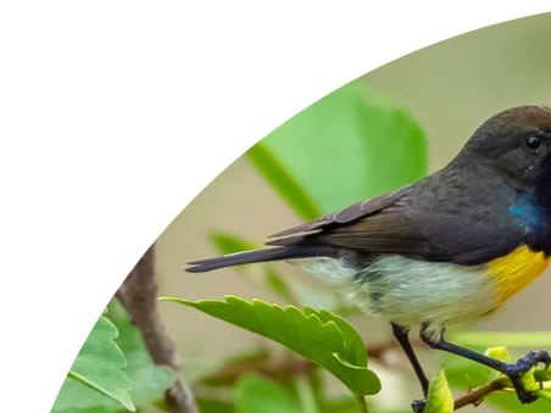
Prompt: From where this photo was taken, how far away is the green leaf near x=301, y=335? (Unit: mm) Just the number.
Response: 371

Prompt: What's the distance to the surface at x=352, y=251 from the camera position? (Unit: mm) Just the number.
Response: 431

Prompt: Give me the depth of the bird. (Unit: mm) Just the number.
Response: 438

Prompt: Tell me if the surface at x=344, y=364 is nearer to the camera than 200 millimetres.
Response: no

